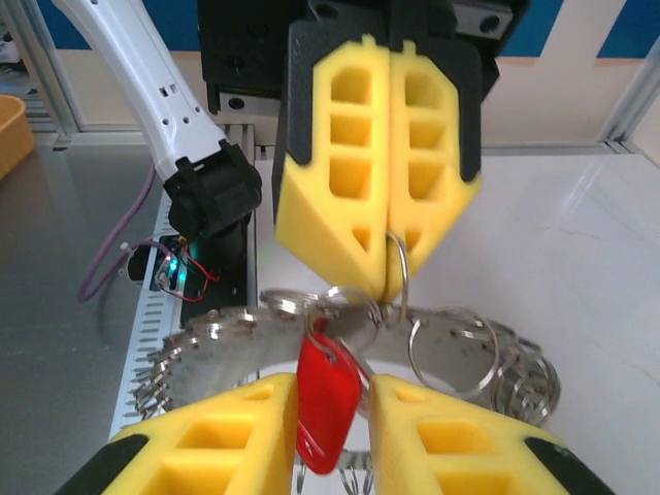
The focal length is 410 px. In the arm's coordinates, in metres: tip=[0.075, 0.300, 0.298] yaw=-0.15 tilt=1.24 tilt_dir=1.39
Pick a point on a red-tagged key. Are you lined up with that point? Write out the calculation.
Red-tagged key: at (328, 382)
Going straight down, the gripper lands at: (329, 412)
Offset right in the image: about -0.001 m
Offset up in the image: about 0.006 m
Image right, in the arm's axes = (cos(yaw), sin(yaw)) = (cos(-0.15), sin(-0.15)) = (0.989, -0.149)
Image up, in the arm's axes = (-sin(yaw), cos(yaw)) = (0.149, 0.989)
Move = offset right * image right + offset up * image up = -0.001 * (0.989, -0.149) + 0.006 * (0.149, 0.989) = (0.000, 0.006) m
New position = tip + move = (0.075, 0.300) + (0.000, 0.006) = (0.075, 0.306) m
Distance to move = sqrt(0.000^2 + 0.006^2) = 0.006 m
Lined up (within 0.02 m)? 0.006 < 0.02, so yes
